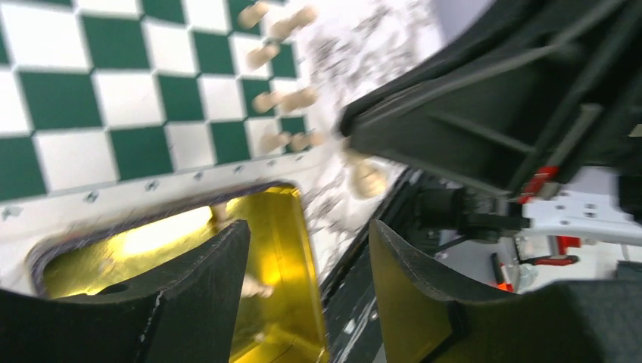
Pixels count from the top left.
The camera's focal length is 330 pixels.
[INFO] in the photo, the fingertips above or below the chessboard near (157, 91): Below
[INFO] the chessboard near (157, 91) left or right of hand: Left
